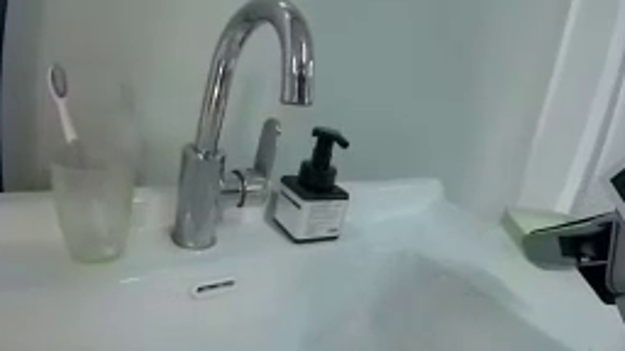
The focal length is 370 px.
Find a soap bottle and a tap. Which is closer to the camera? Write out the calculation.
Soap bottle: pixel (308, 203), depth ~ 42.8 cm
Tap: pixel (203, 186), depth ~ 35.9 cm
Comparison: 35.9 < 42.8
Closer: tap
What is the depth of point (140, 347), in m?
0.31
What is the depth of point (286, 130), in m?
0.64
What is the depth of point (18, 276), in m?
0.25
